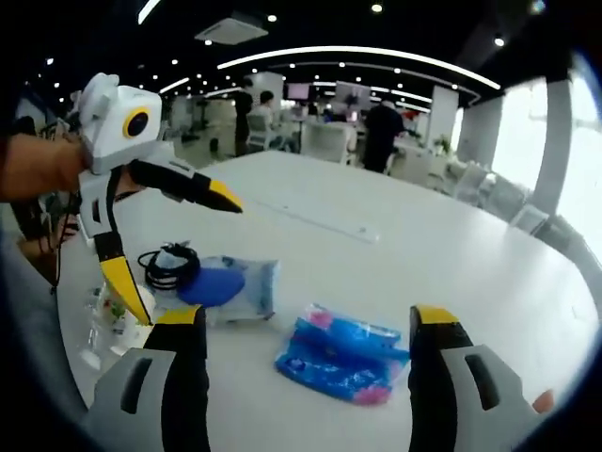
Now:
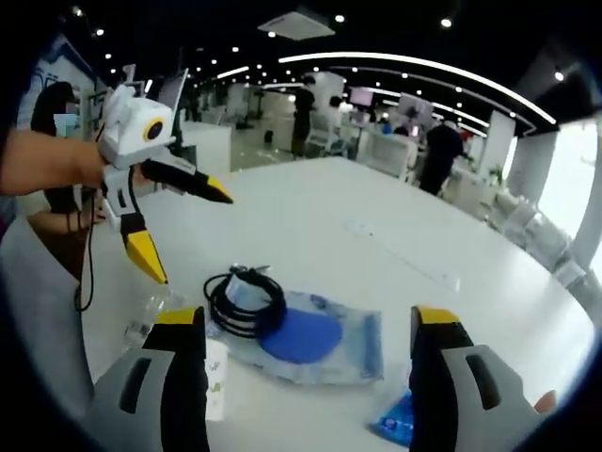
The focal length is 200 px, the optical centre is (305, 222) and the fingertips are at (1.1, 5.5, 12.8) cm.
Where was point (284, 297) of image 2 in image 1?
[198, 260]
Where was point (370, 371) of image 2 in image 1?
[263, 308]
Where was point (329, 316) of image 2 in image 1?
[235, 270]
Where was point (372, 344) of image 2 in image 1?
[266, 285]
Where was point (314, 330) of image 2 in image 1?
[222, 281]
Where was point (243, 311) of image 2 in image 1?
[166, 270]
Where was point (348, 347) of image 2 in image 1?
[248, 291]
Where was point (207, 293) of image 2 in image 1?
[143, 264]
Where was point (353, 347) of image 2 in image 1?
[251, 290]
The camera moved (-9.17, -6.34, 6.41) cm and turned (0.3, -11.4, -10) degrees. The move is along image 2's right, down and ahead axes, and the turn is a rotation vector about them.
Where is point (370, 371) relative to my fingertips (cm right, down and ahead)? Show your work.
In image 1: (263, 308)
Lens distortion: too large to triangulate
Depth by eye ~ 16.4 cm
Right of the camera ~ 7.0 cm
Down from the camera ~ 16.1 cm
Offset = (right, down, depth) - fingertips = (7.0, 16.1, 16.4) - (1.1, 5.5, 12.8) = (5.9, 10.6, 3.6) cm
Would closing now pinch that exact spot? no
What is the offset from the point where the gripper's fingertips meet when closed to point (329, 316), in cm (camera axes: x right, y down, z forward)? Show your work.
In image 1: (235, 270)
Lens distortion: too large to triangulate
Depth by eye ~ 24.0 cm
Right of the camera ~ 3.2 cm
Down from the camera ~ 12.3 cm
Offset = (right, down, depth) - fingertips = (3.2, 12.3, 24.0) - (1.1, 5.5, 12.8) = (2.1, 6.8, 11.2) cm
Would closing now pinch that exact spot? no
